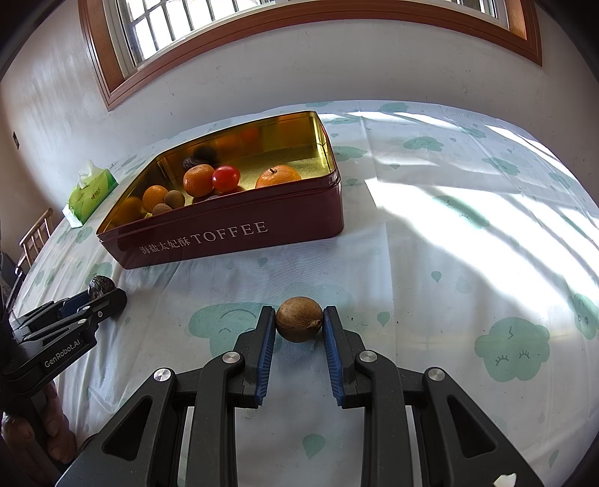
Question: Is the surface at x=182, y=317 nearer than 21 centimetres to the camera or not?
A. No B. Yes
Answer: B.

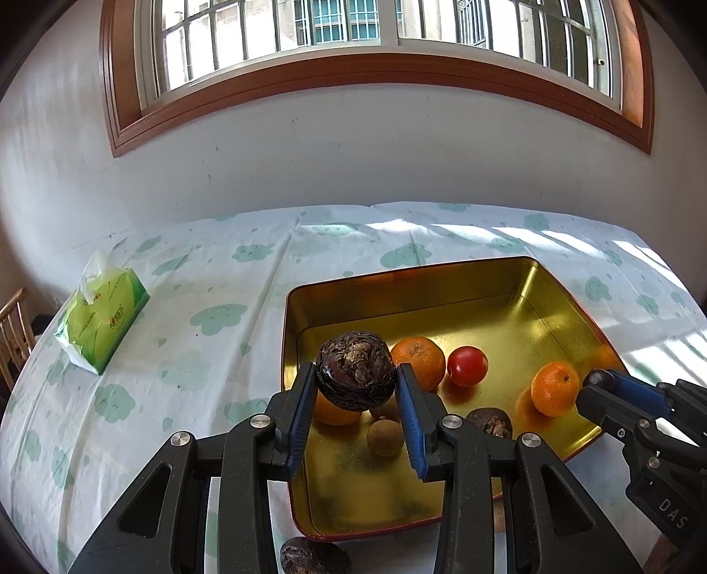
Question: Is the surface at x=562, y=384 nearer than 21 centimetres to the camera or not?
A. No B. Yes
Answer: B.

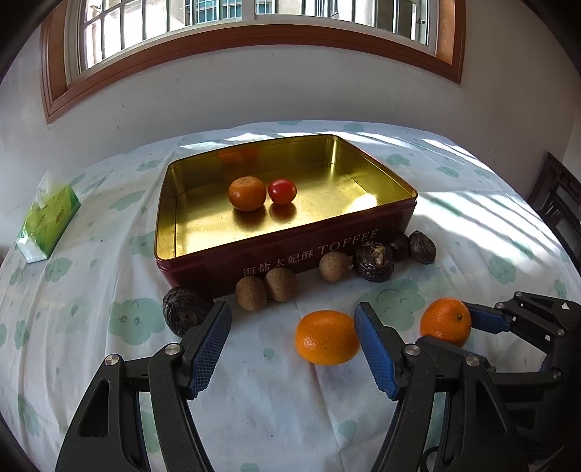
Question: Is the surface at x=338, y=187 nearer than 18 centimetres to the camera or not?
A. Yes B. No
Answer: B.

